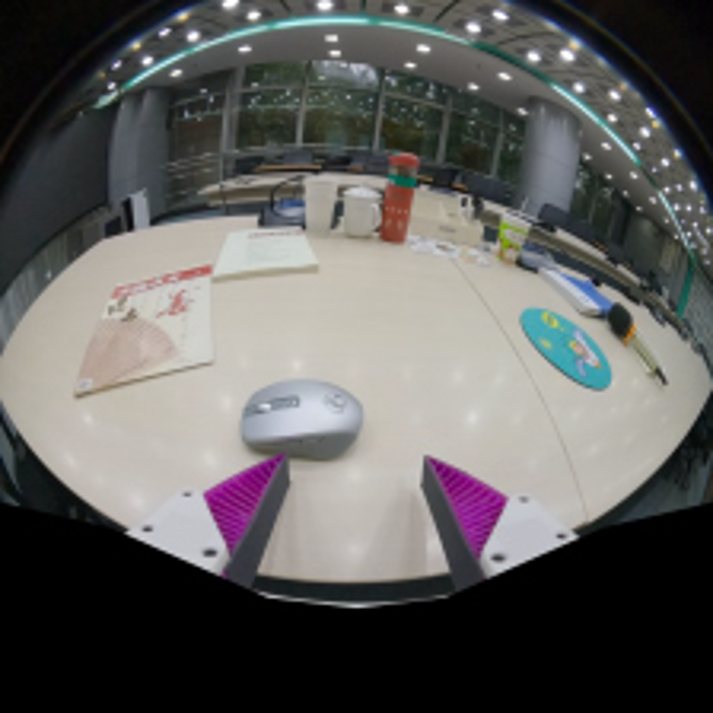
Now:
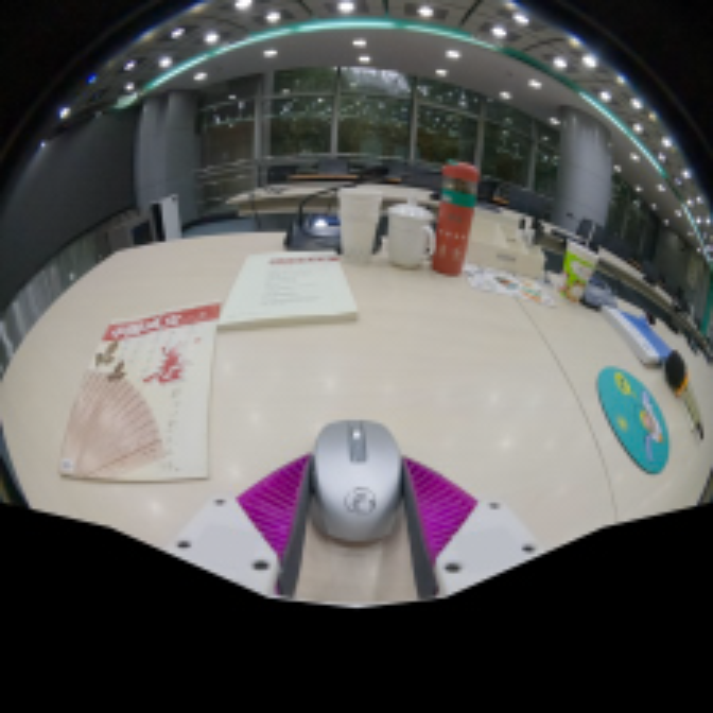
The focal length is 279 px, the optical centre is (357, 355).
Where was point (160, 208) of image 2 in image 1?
[132, 203]
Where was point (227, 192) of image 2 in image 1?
[193, 185]
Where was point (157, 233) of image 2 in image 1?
[128, 228]
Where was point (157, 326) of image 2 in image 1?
[160, 282]
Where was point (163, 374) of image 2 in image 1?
[173, 309]
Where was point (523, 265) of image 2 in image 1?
[462, 235]
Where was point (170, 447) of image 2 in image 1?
[183, 349]
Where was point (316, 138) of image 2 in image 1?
[281, 129]
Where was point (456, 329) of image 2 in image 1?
[395, 276]
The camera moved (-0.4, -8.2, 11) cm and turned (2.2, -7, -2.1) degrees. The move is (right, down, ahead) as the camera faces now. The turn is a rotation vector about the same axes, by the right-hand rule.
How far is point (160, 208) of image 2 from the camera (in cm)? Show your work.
Same point in image 1: (132, 203)
Lens distortion: too large to triangulate
Depth by eye ≈ 276.0 cm
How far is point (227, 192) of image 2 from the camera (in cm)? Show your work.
Same point in image 1: (193, 185)
Lens distortion: too large to triangulate
Depth by eye ≈ 408.6 cm
